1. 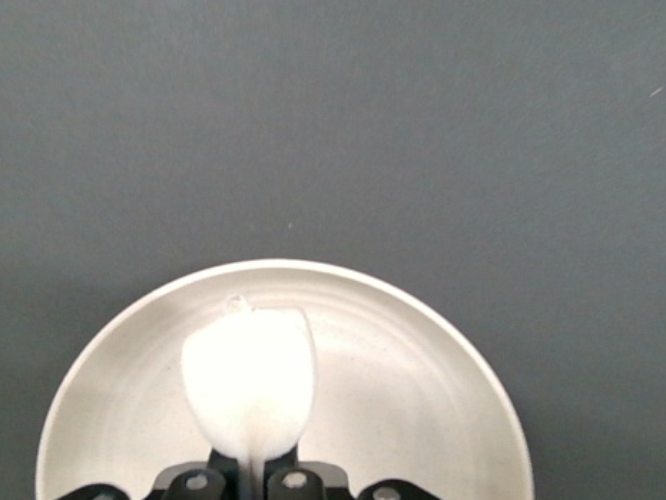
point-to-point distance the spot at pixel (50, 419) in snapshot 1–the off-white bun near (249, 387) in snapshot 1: 13 cm
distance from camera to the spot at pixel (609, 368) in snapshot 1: 24 cm
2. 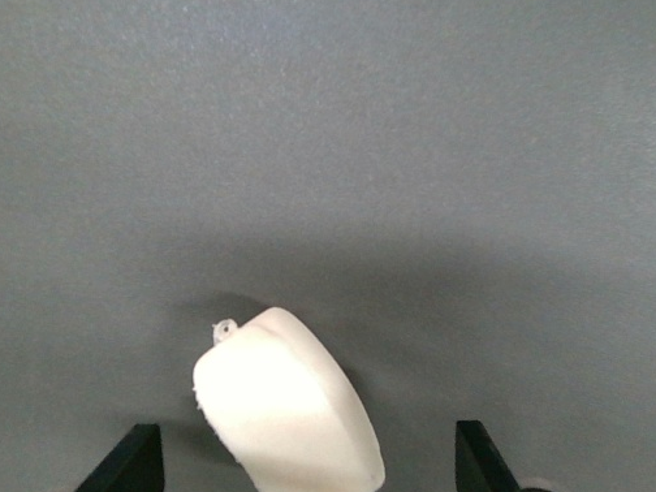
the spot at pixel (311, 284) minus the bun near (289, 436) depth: 4 cm
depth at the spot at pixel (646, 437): 19 cm
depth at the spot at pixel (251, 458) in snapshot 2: 13 cm
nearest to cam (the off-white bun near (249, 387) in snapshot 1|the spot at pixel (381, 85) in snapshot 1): The off-white bun near (249, 387) in snapshot 1
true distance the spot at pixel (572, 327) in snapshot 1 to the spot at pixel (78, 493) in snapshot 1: 20 cm
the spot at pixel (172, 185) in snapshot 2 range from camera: 17 cm
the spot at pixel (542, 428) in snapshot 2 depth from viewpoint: 18 cm
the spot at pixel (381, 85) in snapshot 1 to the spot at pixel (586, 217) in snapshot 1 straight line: 10 cm
